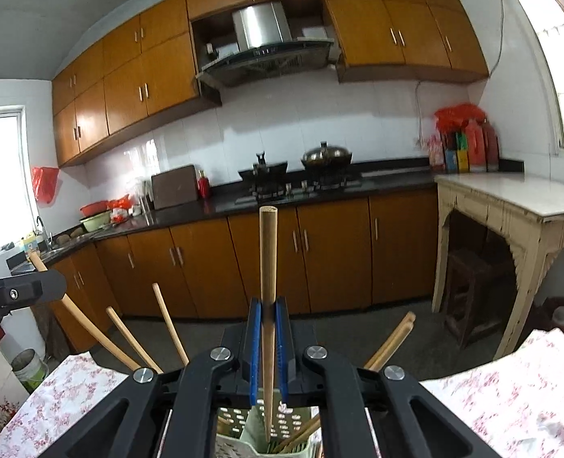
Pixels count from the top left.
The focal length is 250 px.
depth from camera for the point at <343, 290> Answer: 1.379 m
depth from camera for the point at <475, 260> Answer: 0.892 m
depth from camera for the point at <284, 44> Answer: 1.110 m
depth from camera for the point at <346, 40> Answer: 1.131 m
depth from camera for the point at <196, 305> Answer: 1.529 m
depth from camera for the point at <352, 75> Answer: 1.360 m
